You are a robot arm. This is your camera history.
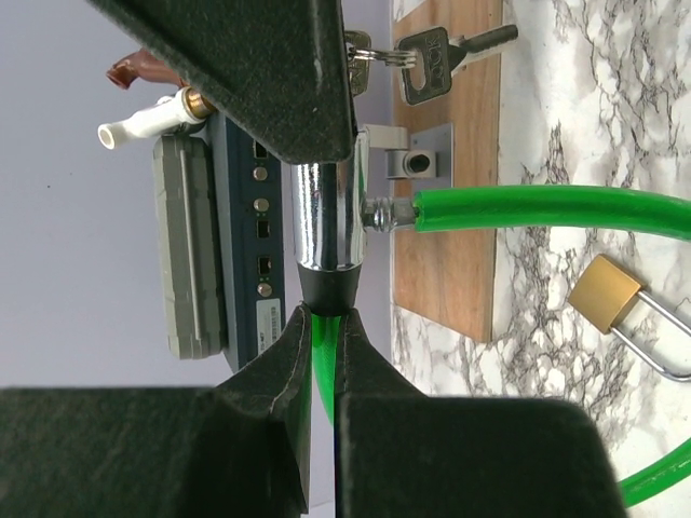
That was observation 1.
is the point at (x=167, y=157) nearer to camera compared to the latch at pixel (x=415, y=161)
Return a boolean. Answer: true
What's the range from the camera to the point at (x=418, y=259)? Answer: 635 millimetres, roughly.
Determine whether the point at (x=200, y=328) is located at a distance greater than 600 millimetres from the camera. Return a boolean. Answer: false
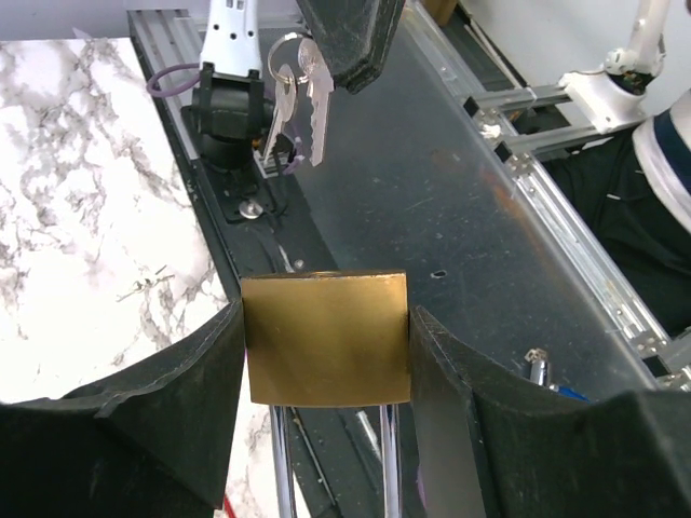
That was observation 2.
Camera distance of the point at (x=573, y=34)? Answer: Maybe 2058 millimetres.
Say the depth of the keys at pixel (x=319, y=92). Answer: About 130 millimetres from the camera.
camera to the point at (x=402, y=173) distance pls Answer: The camera is 665 millimetres from the point at (x=402, y=173).
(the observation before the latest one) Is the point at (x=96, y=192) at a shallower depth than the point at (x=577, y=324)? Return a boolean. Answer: false
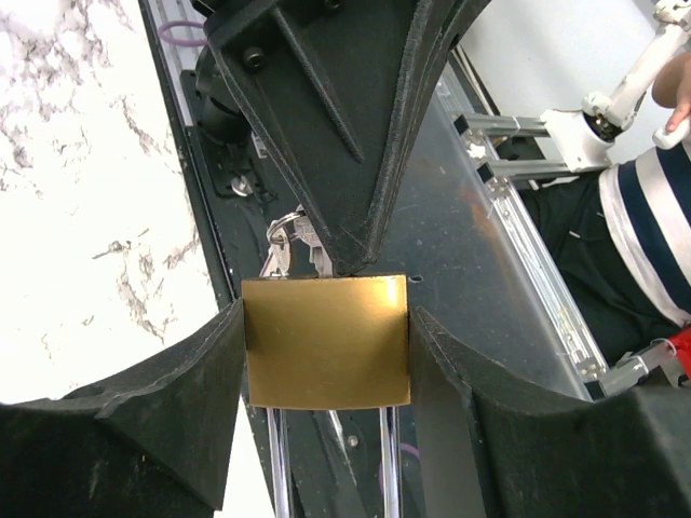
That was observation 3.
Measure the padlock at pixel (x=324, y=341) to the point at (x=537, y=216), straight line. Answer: Around 835 millimetres, point to point.
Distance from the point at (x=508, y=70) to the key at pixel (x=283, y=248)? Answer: That's roughly 2665 millimetres.
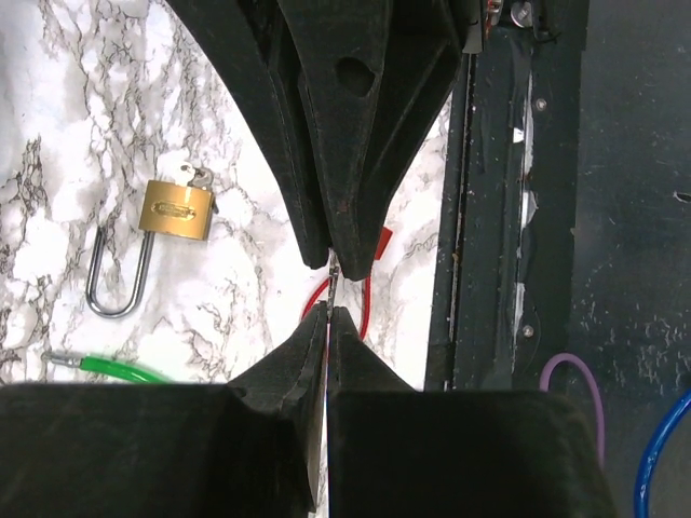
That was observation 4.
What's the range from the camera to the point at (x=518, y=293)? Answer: The depth is 434 millimetres.
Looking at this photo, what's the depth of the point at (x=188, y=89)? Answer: The point at (x=188, y=89) sits about 394 millimetres away.
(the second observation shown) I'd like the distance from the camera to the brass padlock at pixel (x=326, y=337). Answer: 139 millimetres from the camera.
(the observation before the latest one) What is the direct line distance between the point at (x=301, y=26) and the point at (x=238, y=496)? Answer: Close to 412 millimetres.
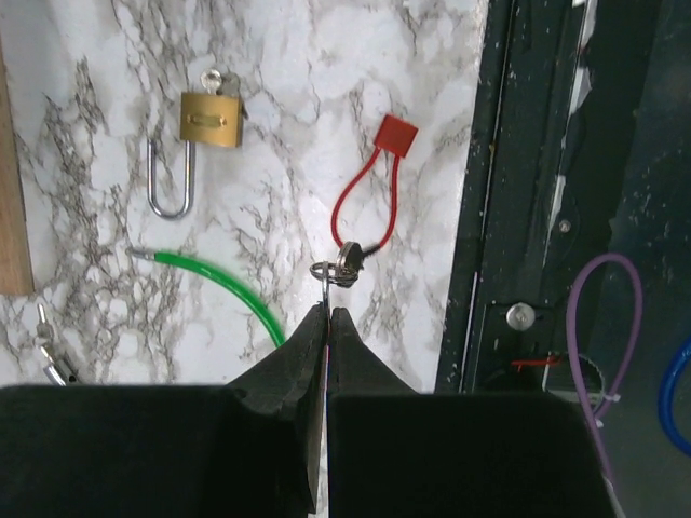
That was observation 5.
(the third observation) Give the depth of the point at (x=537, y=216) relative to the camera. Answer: Looks like 863 millimetres.
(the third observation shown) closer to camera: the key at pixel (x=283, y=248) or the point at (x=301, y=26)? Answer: The point at (x=301, y=26) is nearer.
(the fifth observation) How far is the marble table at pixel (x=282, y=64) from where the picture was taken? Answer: About 396 millimetres.
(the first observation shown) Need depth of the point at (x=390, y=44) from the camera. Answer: Roughly 688 millimetres.
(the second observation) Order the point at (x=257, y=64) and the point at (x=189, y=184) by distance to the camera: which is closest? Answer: Looks like the point at (x=257, y=64).
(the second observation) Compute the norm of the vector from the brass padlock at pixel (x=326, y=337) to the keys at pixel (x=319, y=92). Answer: About 77 millimetres apart.
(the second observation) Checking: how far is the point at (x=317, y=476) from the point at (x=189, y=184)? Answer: approx 384 millimetres
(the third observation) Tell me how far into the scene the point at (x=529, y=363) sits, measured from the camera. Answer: Approximately 649 millimetres.
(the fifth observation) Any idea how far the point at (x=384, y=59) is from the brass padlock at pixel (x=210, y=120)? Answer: About 171 millimetres apart.
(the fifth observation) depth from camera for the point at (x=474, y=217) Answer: Close to 431 millimetres.
